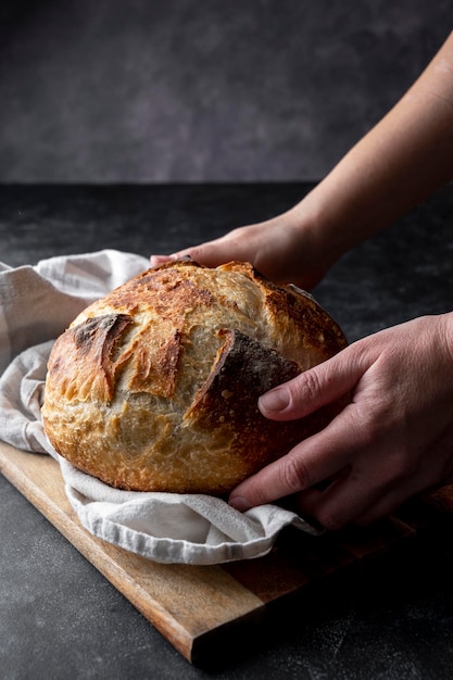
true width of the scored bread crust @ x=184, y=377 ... 20.0 cm
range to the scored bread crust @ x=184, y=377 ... 88.1 cm
